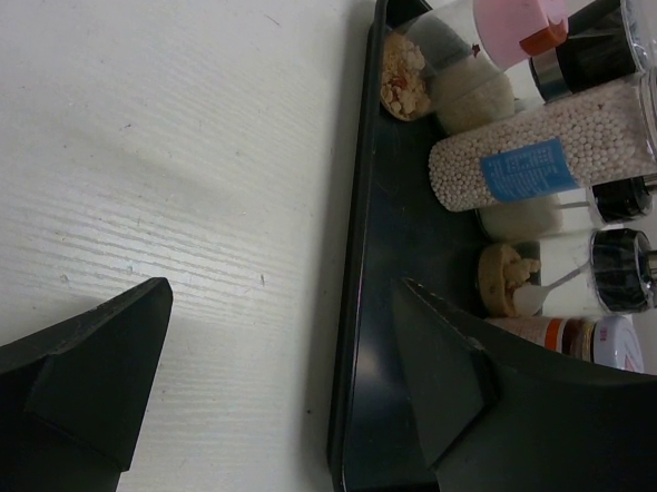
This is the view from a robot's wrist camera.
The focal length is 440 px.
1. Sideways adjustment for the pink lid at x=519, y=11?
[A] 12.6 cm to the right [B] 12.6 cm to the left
[A]
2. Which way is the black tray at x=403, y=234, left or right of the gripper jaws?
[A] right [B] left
[A]
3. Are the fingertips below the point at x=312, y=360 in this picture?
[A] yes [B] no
[B]
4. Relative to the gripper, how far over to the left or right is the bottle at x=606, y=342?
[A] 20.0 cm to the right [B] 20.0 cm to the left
[A]
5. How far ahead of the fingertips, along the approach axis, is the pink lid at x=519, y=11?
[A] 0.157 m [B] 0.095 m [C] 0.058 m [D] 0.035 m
[A]
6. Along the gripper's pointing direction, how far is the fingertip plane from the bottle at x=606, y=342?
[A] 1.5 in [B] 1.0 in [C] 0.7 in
[A]
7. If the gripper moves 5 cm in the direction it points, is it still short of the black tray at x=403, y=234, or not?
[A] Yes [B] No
[A]
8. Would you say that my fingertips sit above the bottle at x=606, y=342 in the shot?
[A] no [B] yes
[B]
